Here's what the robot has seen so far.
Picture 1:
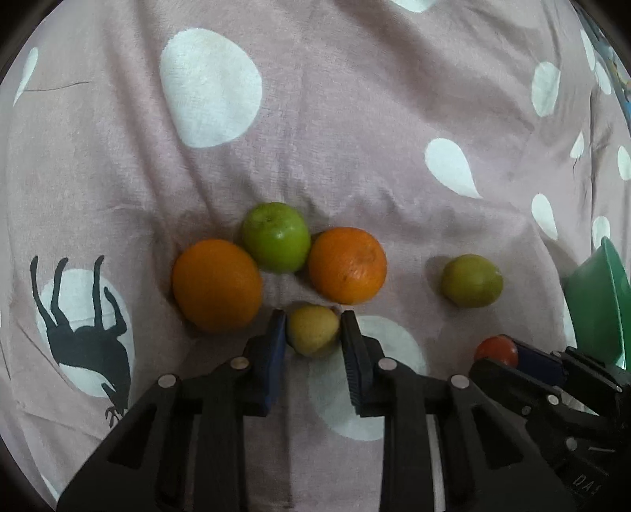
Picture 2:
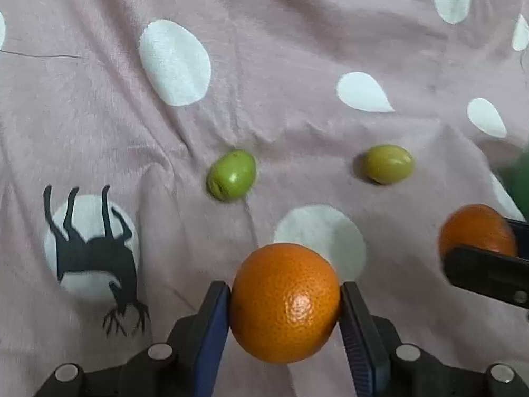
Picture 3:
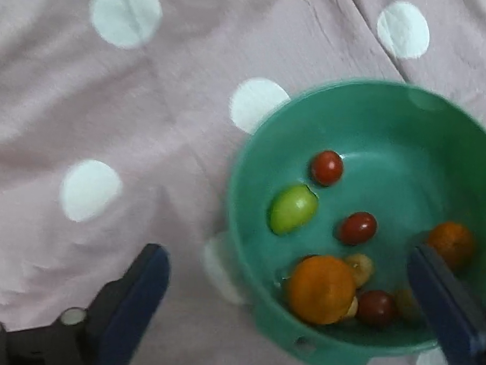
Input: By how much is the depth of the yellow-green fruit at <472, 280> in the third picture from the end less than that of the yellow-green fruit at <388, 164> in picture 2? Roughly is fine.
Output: 13 cm
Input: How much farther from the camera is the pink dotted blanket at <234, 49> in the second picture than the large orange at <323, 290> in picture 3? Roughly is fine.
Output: 6 cm
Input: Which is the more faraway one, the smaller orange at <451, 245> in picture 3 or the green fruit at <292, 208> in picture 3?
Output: The green fruit
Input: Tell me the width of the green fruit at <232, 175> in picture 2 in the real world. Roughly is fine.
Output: 4 cm
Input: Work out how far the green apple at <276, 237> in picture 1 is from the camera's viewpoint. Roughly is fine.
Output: 11 cm
